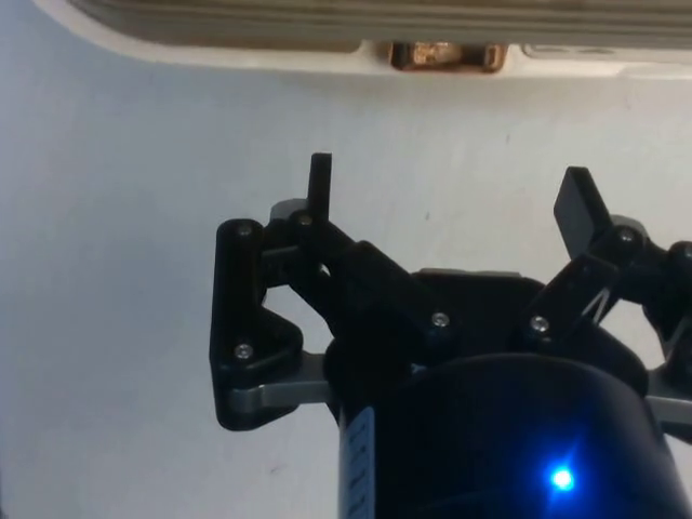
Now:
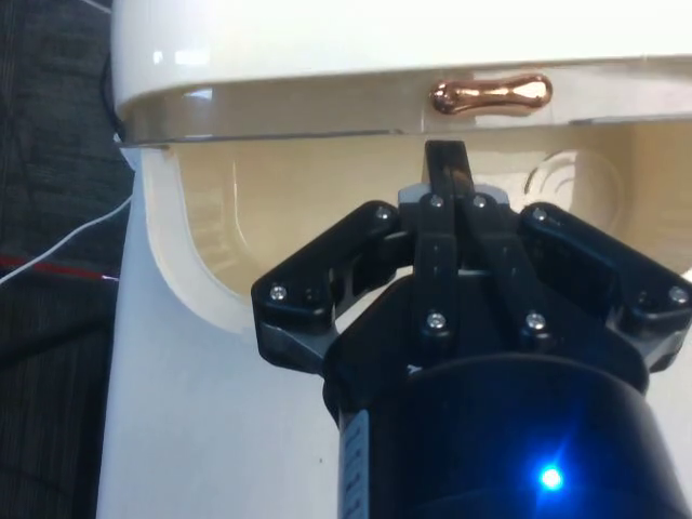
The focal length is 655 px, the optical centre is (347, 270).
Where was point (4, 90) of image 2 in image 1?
out of view
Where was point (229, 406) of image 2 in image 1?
[134, 151]
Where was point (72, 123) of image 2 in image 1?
out of view
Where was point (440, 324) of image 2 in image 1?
moved
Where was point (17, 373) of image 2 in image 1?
out of view
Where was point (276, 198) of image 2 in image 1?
out of view
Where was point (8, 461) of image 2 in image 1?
out of view
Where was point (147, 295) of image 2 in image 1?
out of view
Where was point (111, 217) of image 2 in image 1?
out of view
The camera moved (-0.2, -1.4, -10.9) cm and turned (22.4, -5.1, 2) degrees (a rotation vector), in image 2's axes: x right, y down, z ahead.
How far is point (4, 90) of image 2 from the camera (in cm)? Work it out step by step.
Match in image 1: out of view, so can't triangulate
Estimated depth ≈ 137.4 cm
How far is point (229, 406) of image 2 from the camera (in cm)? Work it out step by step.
Match in image 1: (134, 151)
Lens distortion: small
Corrected for the turn = (134, 151) rotated by (-22.4, 5.1, -2) degrees = (197, 417)
Shift in x = 197 − 229 = -32 px
Pixels from centre = 197 − 347 = -150 px
Depth = (focal length × move right − pixels from centre × move ahead) ÷ shift = (655 × (-0.2) − (-150) × (-10.9)) ÷ (-32) = (-131 − 1635) ÷ (-32) = -1766 ÷ (-32) = 55.2 cm
